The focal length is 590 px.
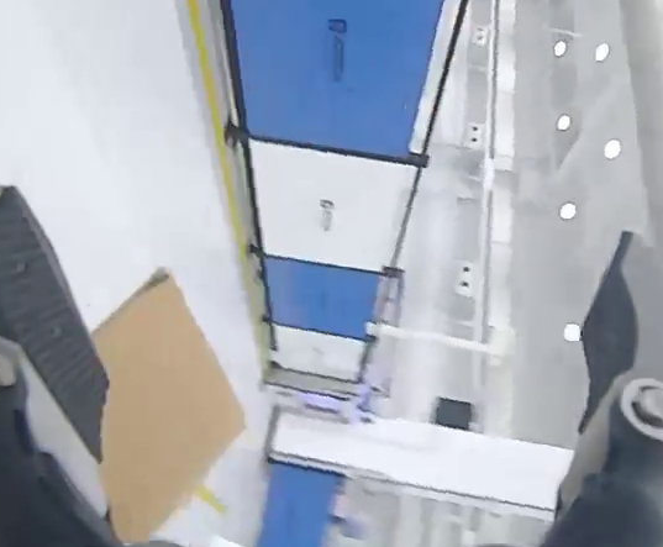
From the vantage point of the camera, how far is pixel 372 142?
3.132 metres

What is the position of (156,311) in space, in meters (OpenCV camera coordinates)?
(-0.063, 0.014, 0.213)

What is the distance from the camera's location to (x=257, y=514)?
648.8 centimetres

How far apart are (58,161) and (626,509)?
6.074 feet

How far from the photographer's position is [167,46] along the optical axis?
2.247 metres

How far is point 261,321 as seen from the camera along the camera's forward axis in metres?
5.449

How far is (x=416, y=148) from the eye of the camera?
3.118m

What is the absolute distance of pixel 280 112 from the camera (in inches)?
121.08

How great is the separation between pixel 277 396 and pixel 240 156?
11.925 feet

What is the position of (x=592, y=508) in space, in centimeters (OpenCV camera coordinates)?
(3.1, 2.8, 7.4)

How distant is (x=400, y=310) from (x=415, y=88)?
14.204ft

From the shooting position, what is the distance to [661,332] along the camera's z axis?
0.099 meters

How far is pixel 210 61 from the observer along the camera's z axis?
2768 millimetres

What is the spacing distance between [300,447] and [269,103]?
14.262 feet

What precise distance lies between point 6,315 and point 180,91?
2595mm

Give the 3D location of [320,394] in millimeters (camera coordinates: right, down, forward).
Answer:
(-108, 1249, 6303)

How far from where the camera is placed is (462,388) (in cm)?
668.7
